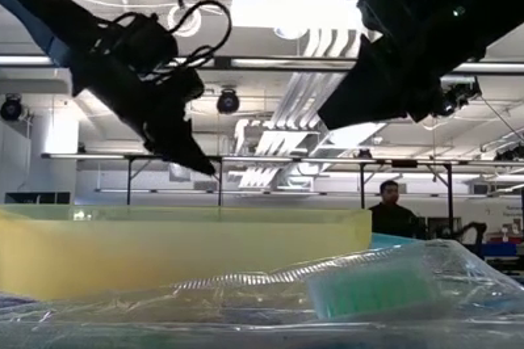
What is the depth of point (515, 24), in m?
0.36
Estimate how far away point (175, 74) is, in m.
0.55
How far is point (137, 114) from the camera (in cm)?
54.6
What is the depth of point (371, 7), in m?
0.33
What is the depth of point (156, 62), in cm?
59.0
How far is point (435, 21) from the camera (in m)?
0.37
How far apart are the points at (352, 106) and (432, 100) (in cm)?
10.3
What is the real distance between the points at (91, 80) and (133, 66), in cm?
6.5
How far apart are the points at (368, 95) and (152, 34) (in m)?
0.32
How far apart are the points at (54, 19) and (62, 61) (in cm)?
5.7
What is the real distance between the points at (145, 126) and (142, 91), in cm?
8.9
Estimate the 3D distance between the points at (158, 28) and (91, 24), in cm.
9.6
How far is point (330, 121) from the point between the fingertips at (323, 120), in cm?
1.4
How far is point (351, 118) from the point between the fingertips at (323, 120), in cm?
2.8
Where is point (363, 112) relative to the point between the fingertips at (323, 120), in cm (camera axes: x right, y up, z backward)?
3.9, 0.7, 0.3
